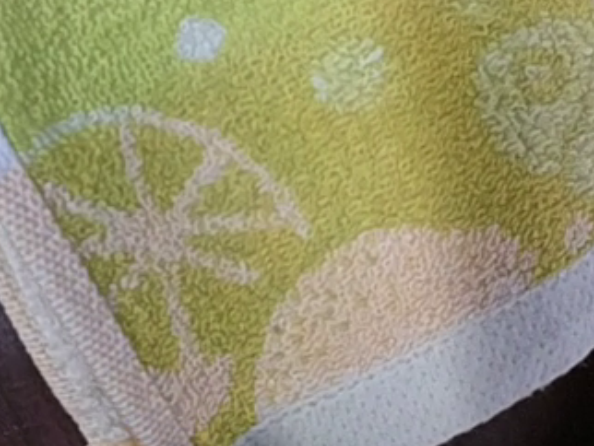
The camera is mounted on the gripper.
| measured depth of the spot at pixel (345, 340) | 121 mm |
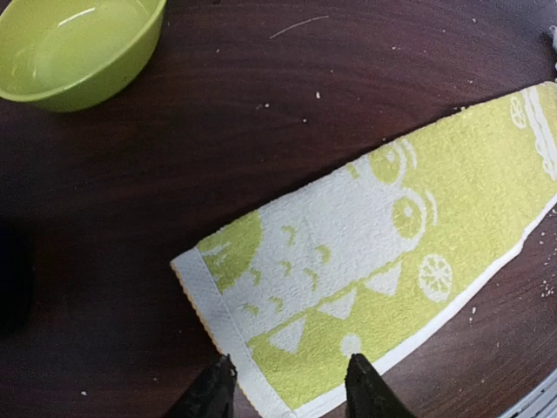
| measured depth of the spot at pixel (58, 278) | 131 mm |
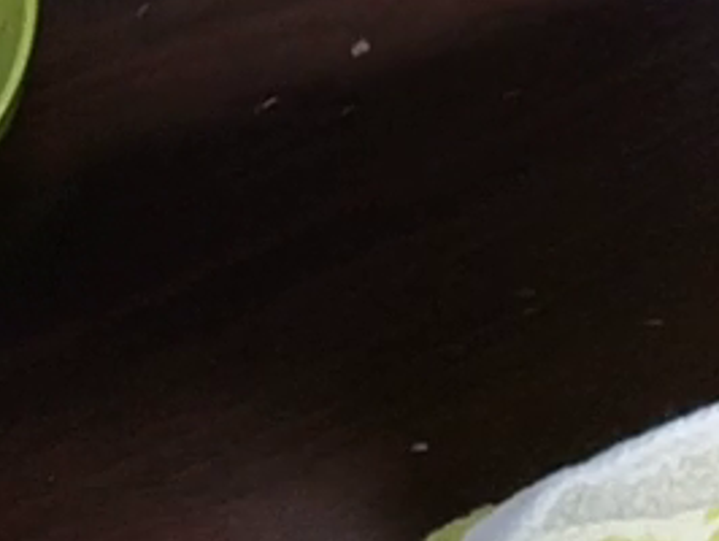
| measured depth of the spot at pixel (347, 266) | 276 mm |
